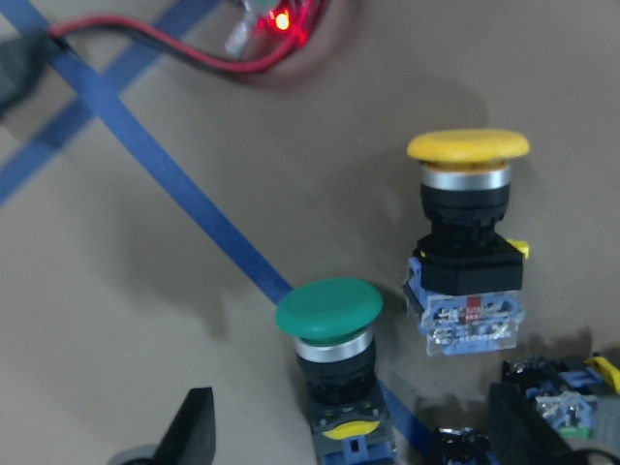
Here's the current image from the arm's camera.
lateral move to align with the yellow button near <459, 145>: right: 3.1 cm
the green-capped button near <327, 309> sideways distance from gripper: left: 0.7 cm
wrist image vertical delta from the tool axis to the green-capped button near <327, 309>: up: 3.3 cm
